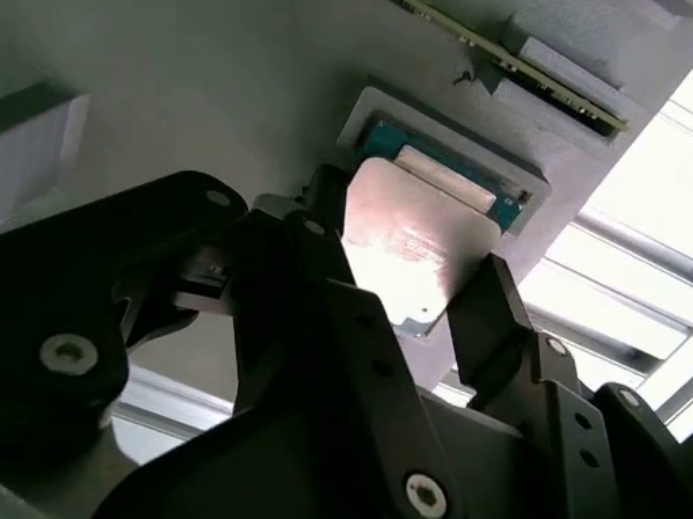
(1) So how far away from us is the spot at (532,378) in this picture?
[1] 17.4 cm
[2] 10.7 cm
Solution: [2]
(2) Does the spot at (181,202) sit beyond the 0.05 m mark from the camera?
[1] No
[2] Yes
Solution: [2]
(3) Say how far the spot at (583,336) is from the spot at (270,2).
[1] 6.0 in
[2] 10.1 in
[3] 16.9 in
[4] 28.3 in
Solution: [1]
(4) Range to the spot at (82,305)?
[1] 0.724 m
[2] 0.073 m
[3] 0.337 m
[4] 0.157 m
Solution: [2]
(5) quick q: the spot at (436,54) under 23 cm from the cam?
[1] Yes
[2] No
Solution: [1]
